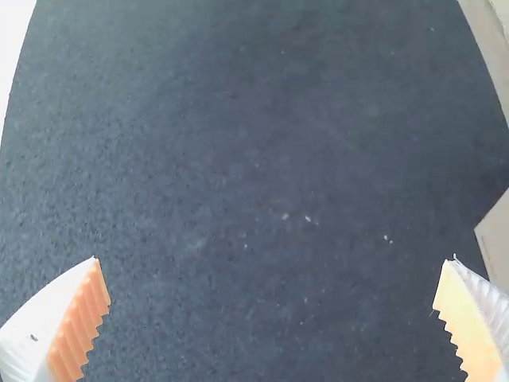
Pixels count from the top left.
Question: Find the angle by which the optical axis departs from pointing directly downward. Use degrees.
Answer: 26 deg

